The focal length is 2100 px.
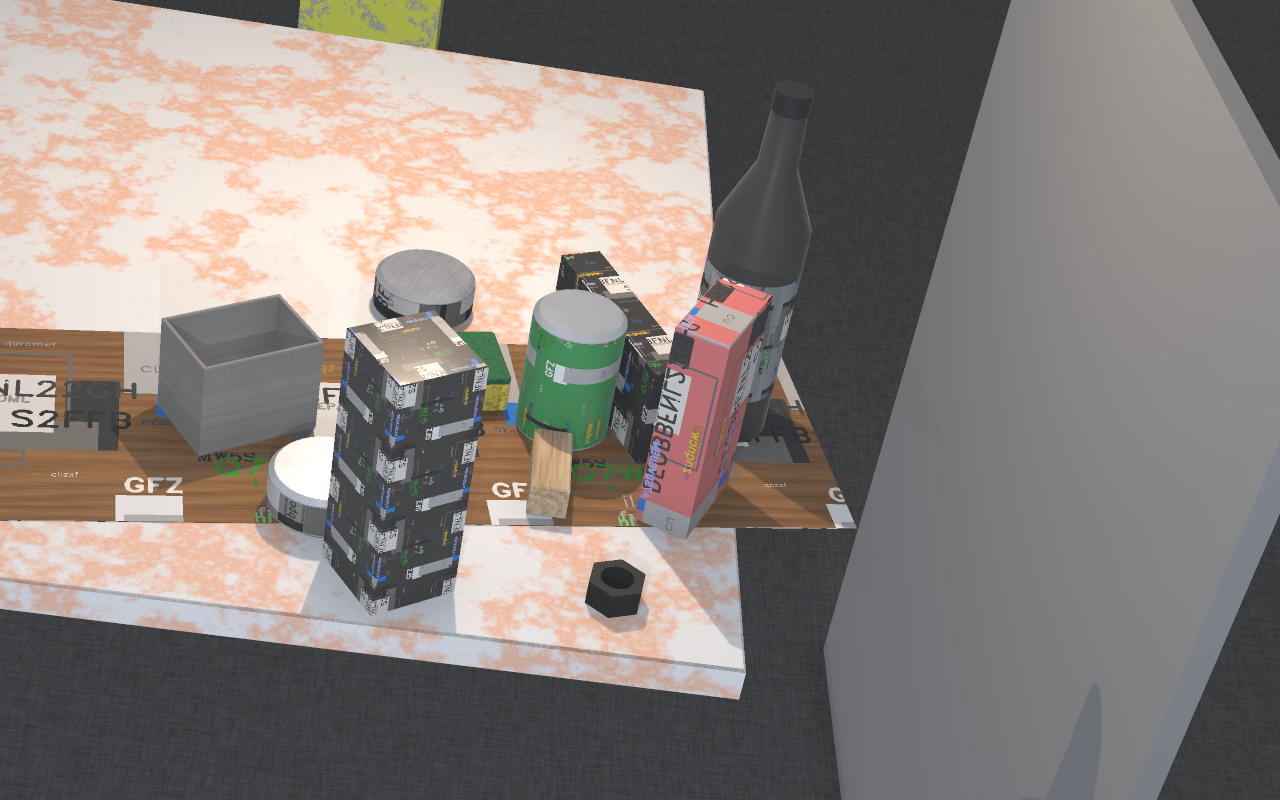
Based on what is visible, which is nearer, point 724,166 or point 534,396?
point 534,396

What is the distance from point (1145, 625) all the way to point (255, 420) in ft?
2.242

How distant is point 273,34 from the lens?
217.8 cm

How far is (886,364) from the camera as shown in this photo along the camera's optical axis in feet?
10.836

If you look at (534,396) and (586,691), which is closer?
(534,396)

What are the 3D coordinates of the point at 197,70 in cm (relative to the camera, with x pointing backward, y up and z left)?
(-208.4, 32.7, 44.0)

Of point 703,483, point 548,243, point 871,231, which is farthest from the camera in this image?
point 871,231

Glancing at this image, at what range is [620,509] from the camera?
1.608 m

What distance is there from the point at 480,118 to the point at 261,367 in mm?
612

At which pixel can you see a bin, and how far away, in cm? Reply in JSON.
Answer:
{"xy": [239, 386], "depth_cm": 155.8}

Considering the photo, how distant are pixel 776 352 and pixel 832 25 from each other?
2813 millimetres

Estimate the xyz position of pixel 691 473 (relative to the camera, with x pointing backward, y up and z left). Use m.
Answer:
(-1.557, -0.055, -0.038)

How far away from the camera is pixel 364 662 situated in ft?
8.322

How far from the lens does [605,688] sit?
257.2 cm

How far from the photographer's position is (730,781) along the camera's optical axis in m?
2.475

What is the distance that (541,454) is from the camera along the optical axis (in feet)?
5.254

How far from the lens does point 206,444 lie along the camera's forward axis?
1.571 metres

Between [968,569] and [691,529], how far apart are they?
1.807ft

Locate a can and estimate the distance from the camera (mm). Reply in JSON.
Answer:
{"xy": [424, 286], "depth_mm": 1758}
